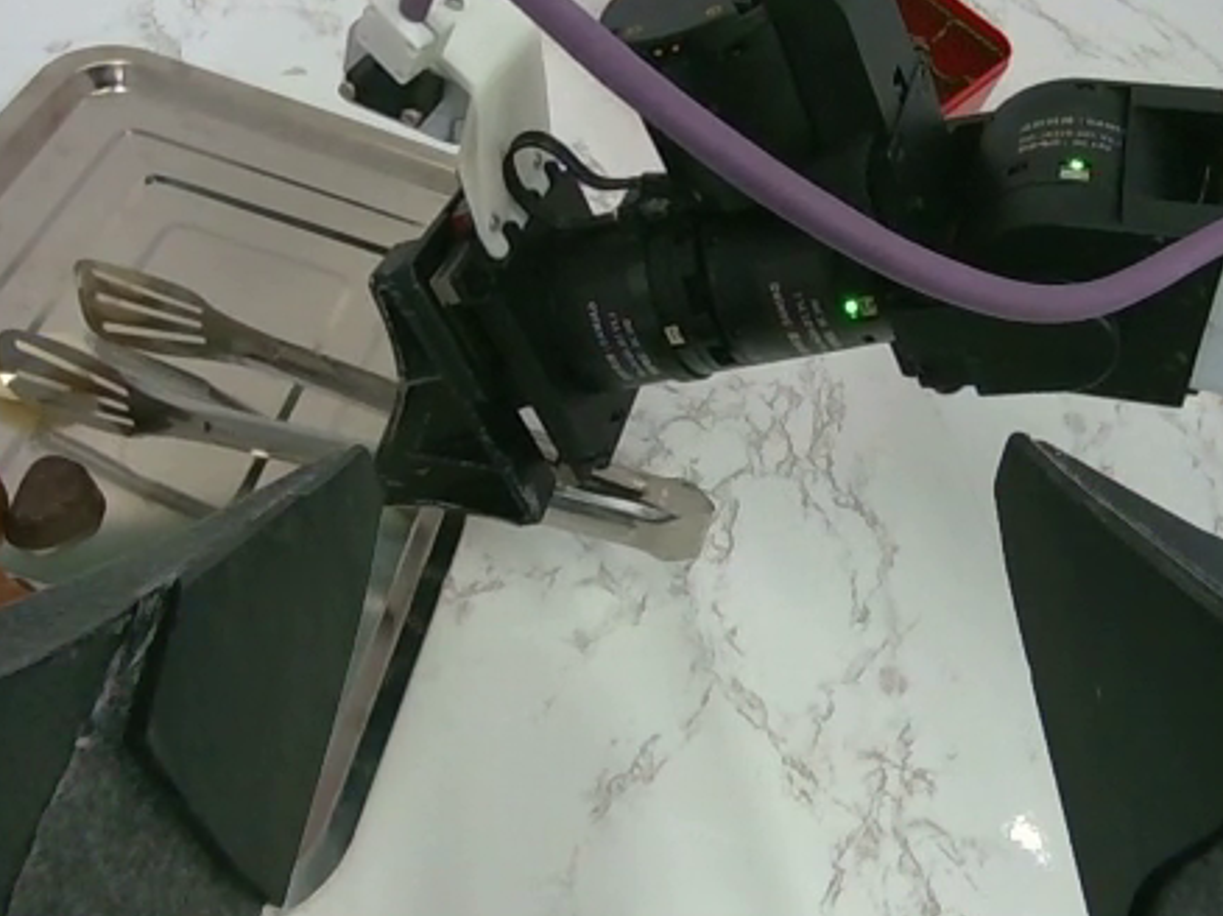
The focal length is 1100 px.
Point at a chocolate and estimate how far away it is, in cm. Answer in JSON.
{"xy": [60, 506], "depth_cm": 39.1}
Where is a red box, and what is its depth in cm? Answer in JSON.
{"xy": [967, 51], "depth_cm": 68.3}
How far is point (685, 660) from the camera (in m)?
0.442
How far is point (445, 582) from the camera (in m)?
0.432
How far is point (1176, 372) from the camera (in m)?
0.275
